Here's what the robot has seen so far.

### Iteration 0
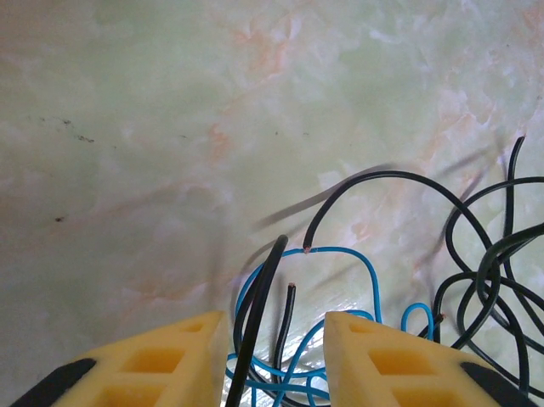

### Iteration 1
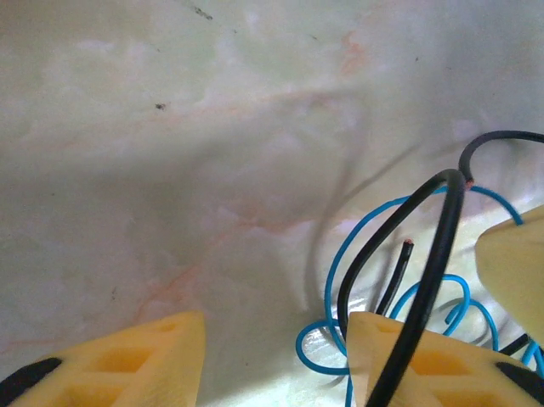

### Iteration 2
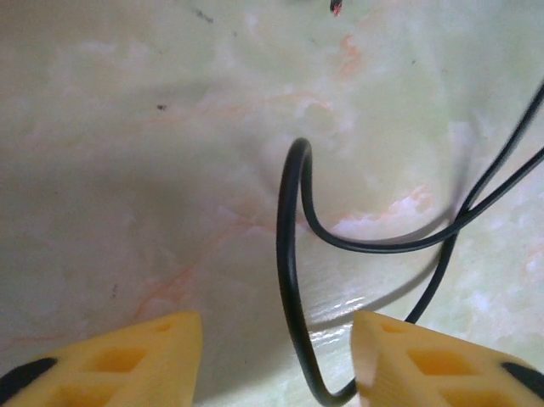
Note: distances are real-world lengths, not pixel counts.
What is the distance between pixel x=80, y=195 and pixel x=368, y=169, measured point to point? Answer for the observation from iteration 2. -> 8.9 centimetres
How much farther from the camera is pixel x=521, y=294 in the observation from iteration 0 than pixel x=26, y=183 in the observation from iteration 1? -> 10.4 centimetres
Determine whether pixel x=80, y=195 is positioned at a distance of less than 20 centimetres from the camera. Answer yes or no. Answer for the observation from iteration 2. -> Yes
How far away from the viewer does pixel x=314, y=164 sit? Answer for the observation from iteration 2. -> 10.9 centimetres
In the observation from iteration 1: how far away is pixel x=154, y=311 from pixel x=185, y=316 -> 1.3 centimetres
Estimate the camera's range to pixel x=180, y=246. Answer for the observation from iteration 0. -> 12.9 centimetres
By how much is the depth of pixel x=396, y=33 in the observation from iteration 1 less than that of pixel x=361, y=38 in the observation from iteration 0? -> 5.6 centimetres
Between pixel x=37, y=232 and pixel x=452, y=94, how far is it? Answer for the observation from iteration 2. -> 14.5 centimetres
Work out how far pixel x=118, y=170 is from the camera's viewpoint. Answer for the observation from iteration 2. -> 9.0 centimetres
